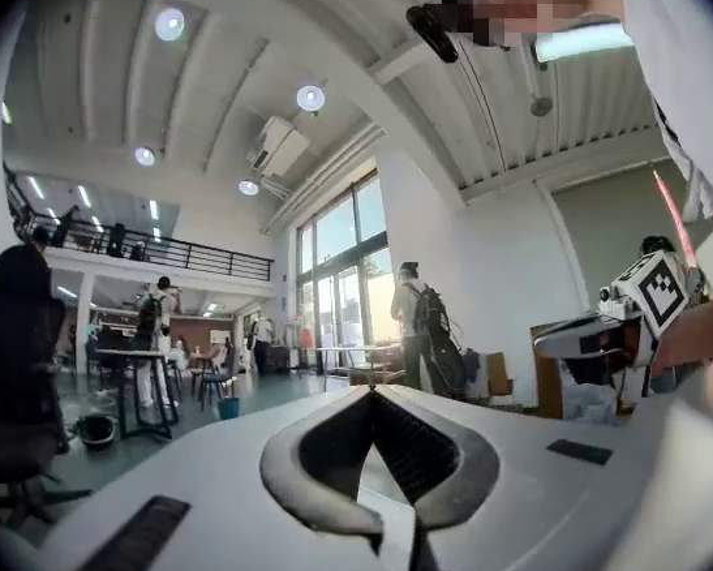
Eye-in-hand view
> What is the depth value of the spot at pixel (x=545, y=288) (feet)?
5.7
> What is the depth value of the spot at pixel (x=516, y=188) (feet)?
6.8
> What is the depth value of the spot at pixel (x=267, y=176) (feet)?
17.5
